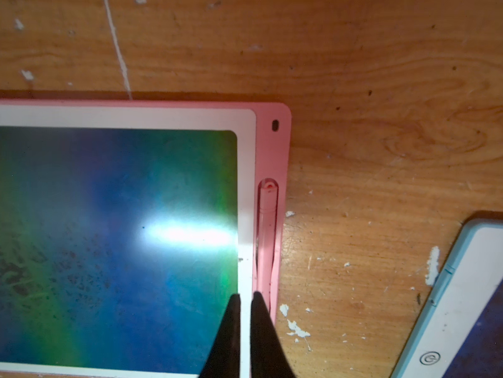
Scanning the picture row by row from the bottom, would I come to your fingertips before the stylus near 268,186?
yes
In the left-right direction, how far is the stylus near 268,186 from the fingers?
right by 1.0 centimeters
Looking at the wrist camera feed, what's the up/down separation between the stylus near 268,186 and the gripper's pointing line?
up by 3.8 centimeters
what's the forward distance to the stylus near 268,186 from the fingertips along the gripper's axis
about 3.6 centimeters
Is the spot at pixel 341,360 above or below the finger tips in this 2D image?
below
